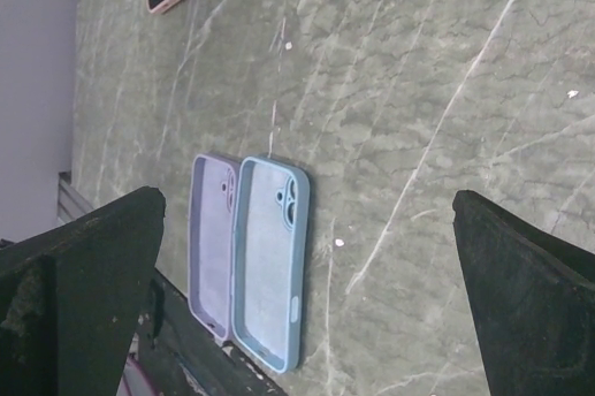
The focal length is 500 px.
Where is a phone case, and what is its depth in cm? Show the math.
Location: (216, 169)
Endpoints: (207, 329), (215, 155)
Apparent size = √((215 - 207)² + (329 - 155)²) = 174 px
Physical size ≈ 15.7 cm
Depth = focal length × physical size / apparent size = 500 × 15.7 / 174 = 45.1 cm
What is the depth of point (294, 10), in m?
0.354
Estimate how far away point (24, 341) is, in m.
0.083
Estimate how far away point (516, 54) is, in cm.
23.4
